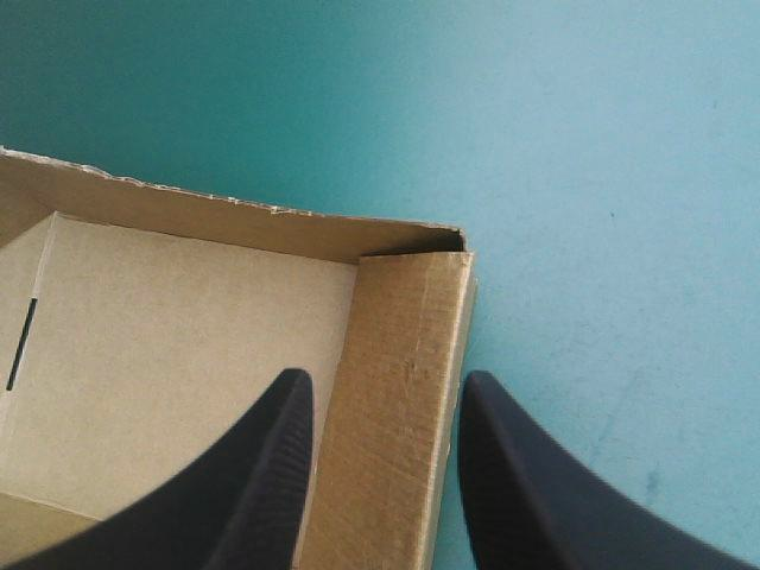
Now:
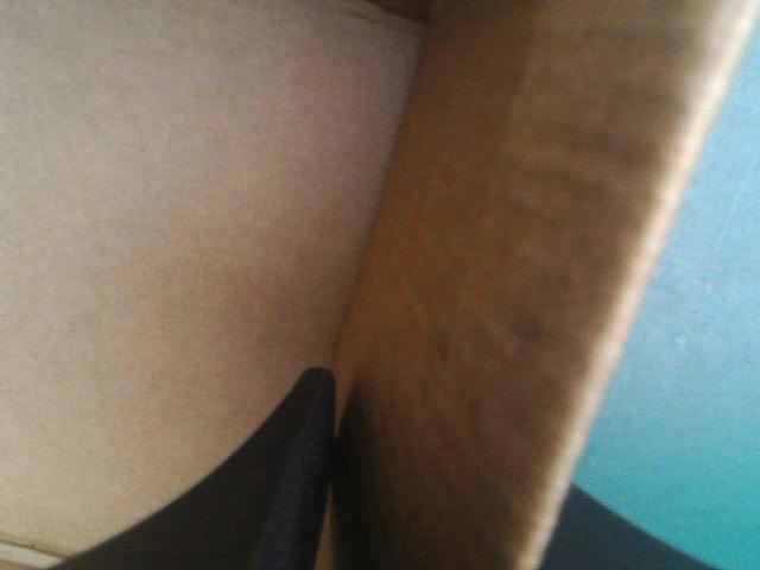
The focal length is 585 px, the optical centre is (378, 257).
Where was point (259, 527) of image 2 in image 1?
on the gripper
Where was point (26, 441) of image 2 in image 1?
hidden
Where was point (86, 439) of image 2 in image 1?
hidden
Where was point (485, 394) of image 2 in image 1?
on the gripper
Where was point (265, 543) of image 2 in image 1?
on the gripper
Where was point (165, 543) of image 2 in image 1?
on the gripper
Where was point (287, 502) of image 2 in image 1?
on the gripper
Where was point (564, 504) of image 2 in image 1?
on the gripper
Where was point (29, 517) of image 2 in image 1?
out of view
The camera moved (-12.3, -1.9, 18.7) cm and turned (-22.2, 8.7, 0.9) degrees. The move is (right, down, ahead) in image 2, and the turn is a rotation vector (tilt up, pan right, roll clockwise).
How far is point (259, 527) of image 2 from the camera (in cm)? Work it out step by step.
Same point in image 1: it moves with the camera, so can't triangulate
Depth by eye ≈ 6.6 cm
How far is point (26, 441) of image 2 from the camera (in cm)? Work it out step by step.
Same point in image 1: hidden, so can't triangulate
Depth by eye ≈ 17.0 cm
